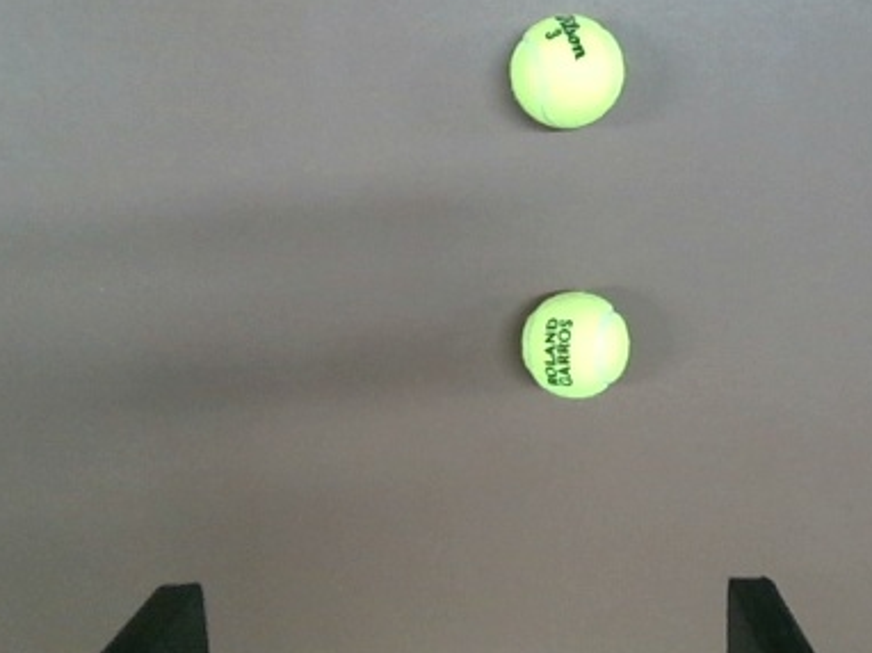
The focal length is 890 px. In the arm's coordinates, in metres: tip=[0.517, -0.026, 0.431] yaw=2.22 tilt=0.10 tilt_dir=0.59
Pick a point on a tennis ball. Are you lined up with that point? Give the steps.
Tennis ball: at (569, 69)
Going straight down, the gripper lands at: (505, 224)
Error right in the picture ≈ 0.040 m
Error up in the picture ≈ 0.099 m
Picture right, in the arm's axes = (cos(yaw), sin(yaw)) = (cos(2.22), sin(2.22)) = (-0.605, 0.797)
Picture up, in the arm's axes = (-sin(yaw), cos(yaw)) = (-0.797, -0.605)
Move = error right · picture right + error up · picture up = 0.040 · (-0.605, 0.797) + 0.099 · (-0.797, -0.605) = (-0.103, -0.028) m
Target = tip + move = (0.517, -0.026) + (-0.103, -0.028) = (0.414, -0.054) m
Distance to move = √((-0.103)² + (-0.028)²) = 0.107 m
Lined up (within 0.02 m)? 0.107 ≥ 0.02, so no
